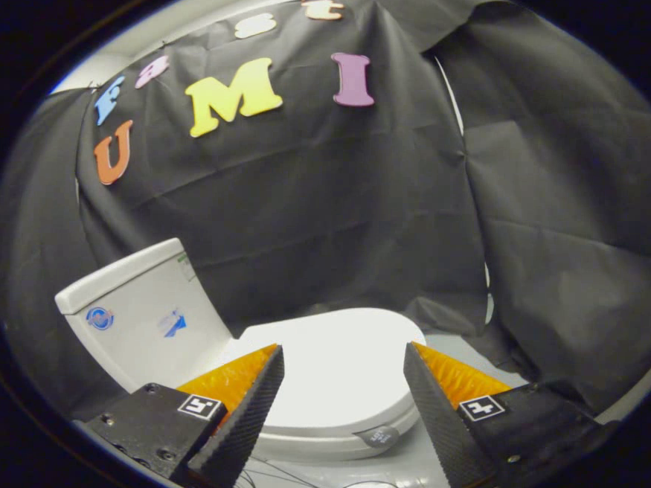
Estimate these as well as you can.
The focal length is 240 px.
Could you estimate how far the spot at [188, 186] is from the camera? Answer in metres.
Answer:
0.713 metres
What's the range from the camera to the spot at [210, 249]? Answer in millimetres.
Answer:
823 millimetres
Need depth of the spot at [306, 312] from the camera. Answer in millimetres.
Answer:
917 millimetres
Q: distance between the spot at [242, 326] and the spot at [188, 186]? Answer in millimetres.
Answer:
689 millimetres
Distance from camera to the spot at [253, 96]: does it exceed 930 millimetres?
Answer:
no
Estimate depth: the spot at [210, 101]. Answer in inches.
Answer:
22.8 inches
